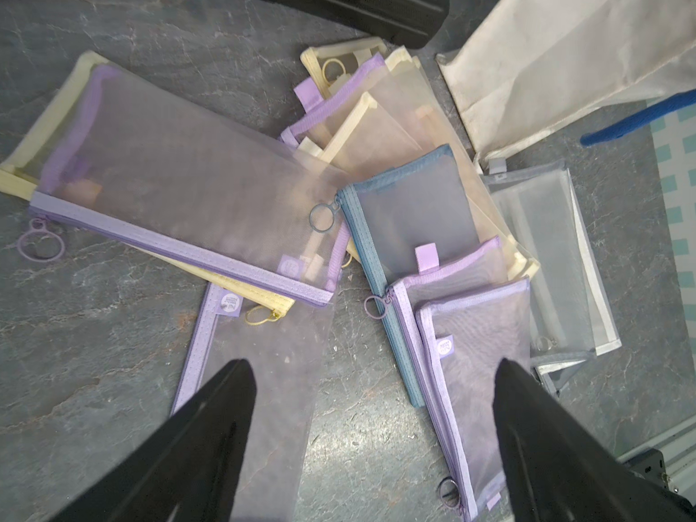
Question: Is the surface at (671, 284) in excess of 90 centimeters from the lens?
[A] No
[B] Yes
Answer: A

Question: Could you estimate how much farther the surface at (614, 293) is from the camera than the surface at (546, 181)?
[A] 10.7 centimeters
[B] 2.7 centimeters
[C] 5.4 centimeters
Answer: A

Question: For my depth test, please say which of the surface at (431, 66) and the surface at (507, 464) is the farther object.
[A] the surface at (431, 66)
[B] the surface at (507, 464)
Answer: A

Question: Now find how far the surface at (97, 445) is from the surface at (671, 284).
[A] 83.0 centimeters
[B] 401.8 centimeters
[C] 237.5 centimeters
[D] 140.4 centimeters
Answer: A

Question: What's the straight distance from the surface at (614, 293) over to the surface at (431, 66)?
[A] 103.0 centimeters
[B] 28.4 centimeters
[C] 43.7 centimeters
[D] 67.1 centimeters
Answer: C

